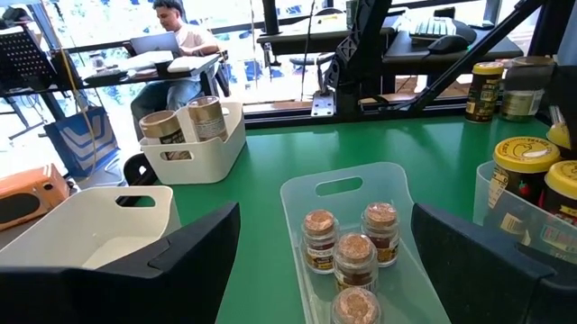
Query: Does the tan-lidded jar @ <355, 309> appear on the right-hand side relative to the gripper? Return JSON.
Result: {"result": true}
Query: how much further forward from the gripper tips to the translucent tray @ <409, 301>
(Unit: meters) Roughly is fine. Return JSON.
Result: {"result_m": 0.12}
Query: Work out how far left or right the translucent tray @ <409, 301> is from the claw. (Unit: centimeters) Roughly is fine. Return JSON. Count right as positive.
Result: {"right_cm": 10}
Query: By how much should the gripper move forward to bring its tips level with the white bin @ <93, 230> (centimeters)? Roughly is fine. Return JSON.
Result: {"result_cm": 23}
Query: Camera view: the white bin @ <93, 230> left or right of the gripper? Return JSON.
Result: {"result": "left"}
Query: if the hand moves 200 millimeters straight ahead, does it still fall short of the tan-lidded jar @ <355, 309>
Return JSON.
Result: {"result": false}
